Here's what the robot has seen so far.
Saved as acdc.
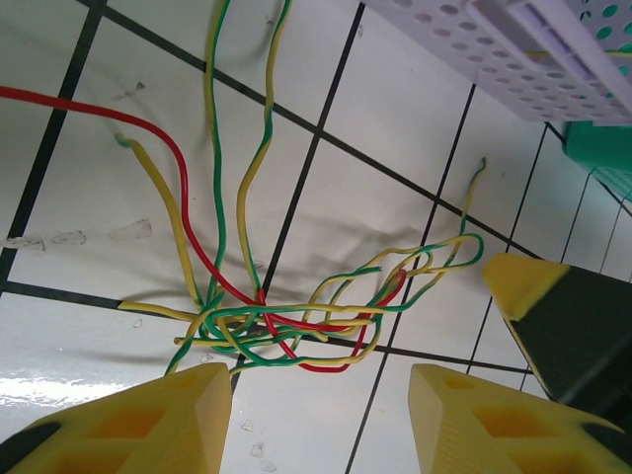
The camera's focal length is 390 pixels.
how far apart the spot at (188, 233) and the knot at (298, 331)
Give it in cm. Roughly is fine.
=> 7
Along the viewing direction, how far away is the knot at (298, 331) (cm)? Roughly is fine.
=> 19
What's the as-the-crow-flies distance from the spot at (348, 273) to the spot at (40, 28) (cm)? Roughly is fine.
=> 16
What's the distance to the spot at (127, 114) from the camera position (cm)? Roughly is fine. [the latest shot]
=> 14
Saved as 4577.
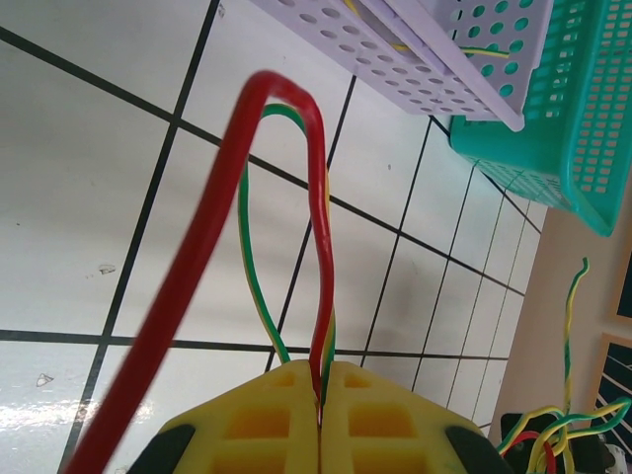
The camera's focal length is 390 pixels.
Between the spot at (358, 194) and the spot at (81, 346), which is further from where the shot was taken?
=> spot at (358, 194)
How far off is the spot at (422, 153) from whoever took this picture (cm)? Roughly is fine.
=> 32
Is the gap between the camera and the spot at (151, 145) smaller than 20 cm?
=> Yes
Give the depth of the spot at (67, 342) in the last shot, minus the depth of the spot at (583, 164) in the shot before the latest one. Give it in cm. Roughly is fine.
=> -17
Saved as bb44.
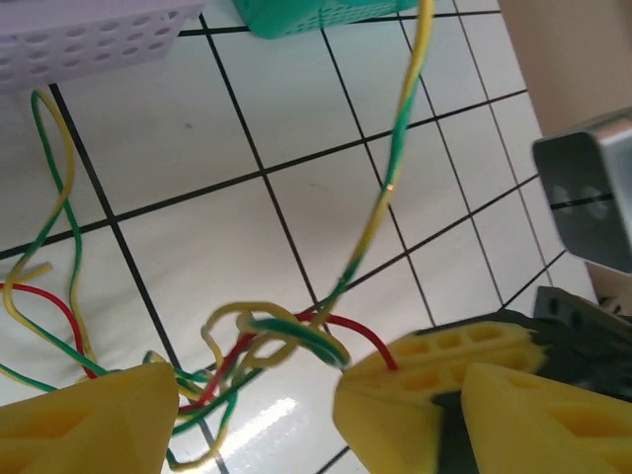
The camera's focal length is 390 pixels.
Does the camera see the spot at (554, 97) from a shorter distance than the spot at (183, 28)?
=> No
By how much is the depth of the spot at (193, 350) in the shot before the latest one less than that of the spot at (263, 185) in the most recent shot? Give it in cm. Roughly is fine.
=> 7
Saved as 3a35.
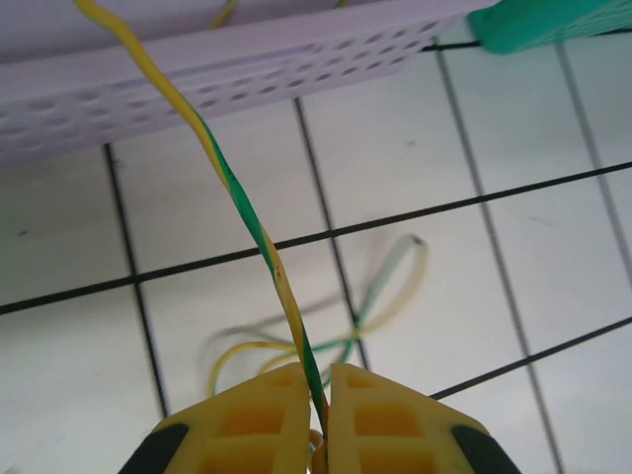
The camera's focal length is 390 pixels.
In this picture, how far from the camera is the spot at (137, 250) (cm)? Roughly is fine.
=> 18
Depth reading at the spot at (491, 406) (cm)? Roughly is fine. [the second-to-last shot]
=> 8
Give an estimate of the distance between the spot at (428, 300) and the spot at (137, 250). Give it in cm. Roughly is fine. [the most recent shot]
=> 16
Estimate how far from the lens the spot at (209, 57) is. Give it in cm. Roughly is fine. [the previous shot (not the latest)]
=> 26
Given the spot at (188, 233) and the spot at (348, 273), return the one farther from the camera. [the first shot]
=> spot at (348, 273)
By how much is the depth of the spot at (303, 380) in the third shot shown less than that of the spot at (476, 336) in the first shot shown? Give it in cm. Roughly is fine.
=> 4
